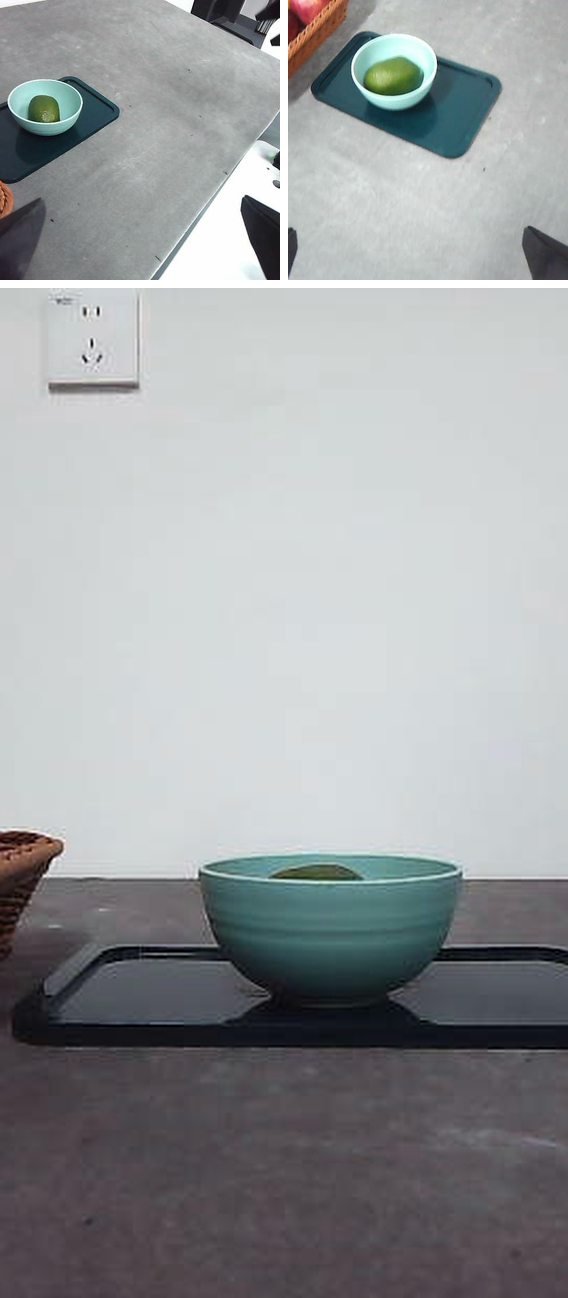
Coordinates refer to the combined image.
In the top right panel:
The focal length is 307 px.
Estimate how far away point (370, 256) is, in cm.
36.7
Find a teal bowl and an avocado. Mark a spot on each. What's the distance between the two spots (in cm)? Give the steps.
Teal bowl: pixel (391, 48), depth ~ 46.4 cm
Avocado: pixel (394, 76), depth ~ 42.6 cm
Difference across the image ~ 5.3 cm
Depth difference = 46.4 - 42.6 = 3.8 cm
Distance = sqrt(difference across the image**2 + depth difference**2) = sqrt(5.3**2 + 3.8**2) = 6.5 cm
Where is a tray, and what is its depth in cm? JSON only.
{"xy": [465, 110], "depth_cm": 45.9}
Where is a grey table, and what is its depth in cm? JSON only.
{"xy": [391, 226], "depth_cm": 38.4}
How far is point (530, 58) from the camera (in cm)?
50.6
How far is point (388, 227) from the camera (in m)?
0.383
